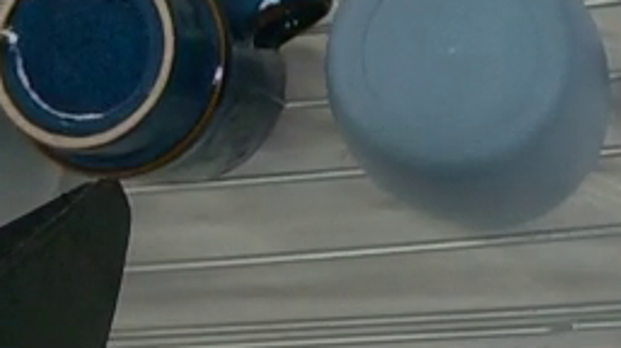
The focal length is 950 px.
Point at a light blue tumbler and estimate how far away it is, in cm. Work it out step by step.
Location: (469, 93)
Opposite edges: (329, 79), (607, 79)
Size in pixels = 607 - 329 = 278 px
Real size ≈ 6.1 cm
Depth = focal length · real size / size in pixels = 950 · 6.1 / 278 = 20.8 cm
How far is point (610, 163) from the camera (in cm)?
33.8
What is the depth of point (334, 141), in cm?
35.2
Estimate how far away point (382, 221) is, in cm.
34.6
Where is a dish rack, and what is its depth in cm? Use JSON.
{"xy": [293, 298], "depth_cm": 34.8}
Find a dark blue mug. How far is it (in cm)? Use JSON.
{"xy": [136, 68], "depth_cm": 23.3}
